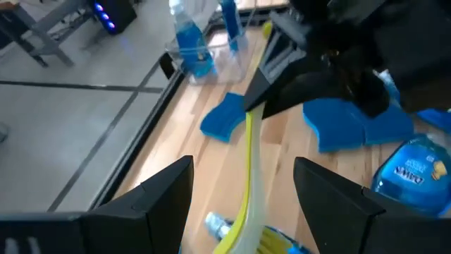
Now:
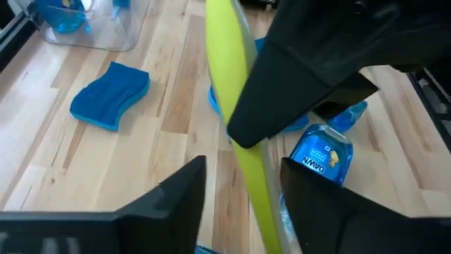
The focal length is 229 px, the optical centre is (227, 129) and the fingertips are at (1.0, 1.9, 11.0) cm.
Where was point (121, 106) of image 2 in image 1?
[232, 123]
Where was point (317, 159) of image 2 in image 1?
[413, 170]
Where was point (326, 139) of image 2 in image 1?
[431, 148]
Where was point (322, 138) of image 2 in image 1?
[425, 147]
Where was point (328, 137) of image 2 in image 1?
[435, 146]
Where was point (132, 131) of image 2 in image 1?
[238, 142]
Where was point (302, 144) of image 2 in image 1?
[397, 153]
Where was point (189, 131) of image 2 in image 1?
[282, 143]
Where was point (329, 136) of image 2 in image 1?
[437, 145]
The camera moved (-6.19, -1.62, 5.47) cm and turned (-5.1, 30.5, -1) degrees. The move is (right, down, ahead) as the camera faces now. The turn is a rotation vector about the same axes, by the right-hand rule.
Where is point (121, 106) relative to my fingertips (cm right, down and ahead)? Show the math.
Same point in image 1: (232, 123)
Lens distortion: small
With the camera's turn undone = (232, 123) rotated by (5.1, -30.5, 1) degrees = (99, 98)
Shift in x = 99 - 121 = -22 px
Pixels from centre = 99 - 227 = -128 px
Depth = (focal length * move right - pixels from centre * move ahead) / shift = (229 * (-6.19) - (-128) * 5.47) / (-22) = (-1417.51 - (-700.16)) / (-22) = -717.35 / (-22) = 32.6 cm
Right of the camera = (x - centre x) * depth / focal length = (121 - 227) * 32.6 / 229 = -15.1 cm
Down from the camera = (y - centre y) * depth / focal length = (106 - 129) * 32.6 / 229 = -3.3 cm
From the fingertips = (right, down, depth) - fingertips = (-15.1, -3.3, 32.6) - (1.0, 1.9, 11.0) = (-16.1, -5.2, 21.6) cm
Between the fingers? no
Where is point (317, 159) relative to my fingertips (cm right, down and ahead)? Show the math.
Same point in image 1: (413, 170)
Lens distortion: small
With the camera's turn undone = (413, 170) rotated by (5.1, -30.5, 1) degrees = (260, 144)
Shift in x = 260 - 317 = -57 px
Pixels from centre = 260 - 227 = 33 px
Depth = (focal length * move right - pixels from centre * move ahead) / shift = (229 * (-6.19) - 33 * 5.47) / (-57) = (-1417.51 - 180.51) / (-57) = -1598.02 / (-57) = 28.0 cm
Right of the camera = (x - centre x) * depth / focal length = (317 - 227) * 28.0 / 229 = 11.0 cm
Down from the camera = (y - centre y) * depth / focal length = (159 - 129) * 28.0 / 229 = 3.7 cm
From the fingertips = (right, down, depth) - fingertips = (11.0, 3.7, 28.0) - (1.0, 1.9, 11.0) = (10.0, 1.8, 17.0) cm
Between the fingers? no
